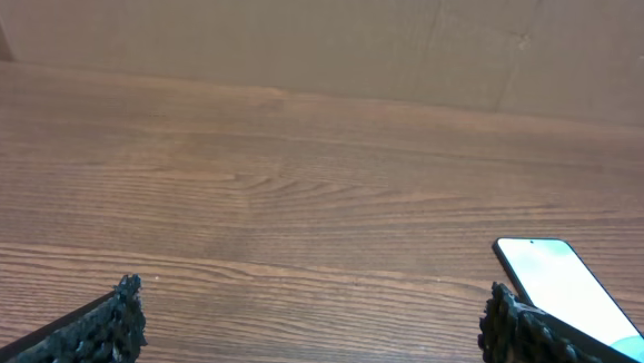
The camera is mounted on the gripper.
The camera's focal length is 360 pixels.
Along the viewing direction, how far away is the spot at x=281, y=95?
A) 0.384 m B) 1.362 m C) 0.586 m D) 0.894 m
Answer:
C
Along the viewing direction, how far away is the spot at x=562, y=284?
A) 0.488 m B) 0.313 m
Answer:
B
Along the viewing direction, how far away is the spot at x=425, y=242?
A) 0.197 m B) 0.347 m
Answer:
B
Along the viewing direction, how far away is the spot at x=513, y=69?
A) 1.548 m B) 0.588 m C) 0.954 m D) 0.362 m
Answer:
B
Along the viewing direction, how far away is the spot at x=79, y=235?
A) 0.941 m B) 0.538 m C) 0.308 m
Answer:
C
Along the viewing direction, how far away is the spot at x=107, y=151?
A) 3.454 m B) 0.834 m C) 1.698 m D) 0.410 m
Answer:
D
